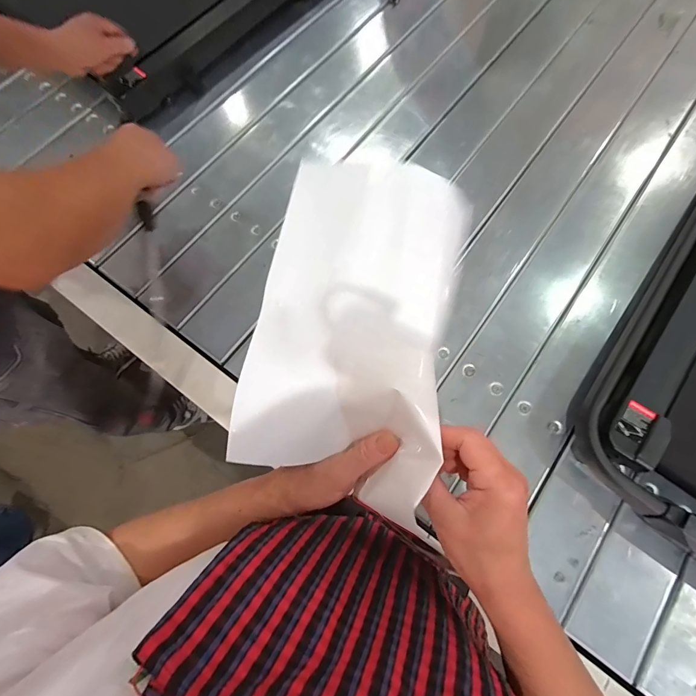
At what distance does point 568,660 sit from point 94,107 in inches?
45.44

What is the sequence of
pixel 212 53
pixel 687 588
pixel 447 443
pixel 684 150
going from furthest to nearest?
1. pixel 212 53
2. pixel 684 150
3. pixel 687 588
4. pixel 447 443

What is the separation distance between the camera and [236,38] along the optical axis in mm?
878

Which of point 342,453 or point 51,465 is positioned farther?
point 51,465

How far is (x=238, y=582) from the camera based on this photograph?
0.219m

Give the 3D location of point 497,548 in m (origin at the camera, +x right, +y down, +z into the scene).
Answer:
(0.091, 0.123, 0.226)

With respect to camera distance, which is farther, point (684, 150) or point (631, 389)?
point (684, 150)

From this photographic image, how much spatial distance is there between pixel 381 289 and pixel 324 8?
103.7 cm

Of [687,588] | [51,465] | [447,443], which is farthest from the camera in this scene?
[51,465]

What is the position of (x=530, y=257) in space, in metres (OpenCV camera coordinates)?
(0.329, -0.162, 0.676)

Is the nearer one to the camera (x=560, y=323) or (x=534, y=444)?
(x=534, y=444)

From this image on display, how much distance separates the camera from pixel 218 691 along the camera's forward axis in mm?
172

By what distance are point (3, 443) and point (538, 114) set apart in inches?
70.98

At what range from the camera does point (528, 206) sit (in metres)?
0.704

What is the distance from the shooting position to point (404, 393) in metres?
0.262

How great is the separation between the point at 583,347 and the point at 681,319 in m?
0.131

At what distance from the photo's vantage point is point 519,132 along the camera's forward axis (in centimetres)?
76.9

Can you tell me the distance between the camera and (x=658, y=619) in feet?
1.580

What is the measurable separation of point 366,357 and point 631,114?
0.943m

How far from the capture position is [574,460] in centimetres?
55.2

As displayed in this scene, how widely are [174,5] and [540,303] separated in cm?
152.4

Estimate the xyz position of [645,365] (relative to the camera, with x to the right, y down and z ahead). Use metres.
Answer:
(0.429, 0.026, 0.532)

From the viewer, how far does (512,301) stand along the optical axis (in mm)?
641
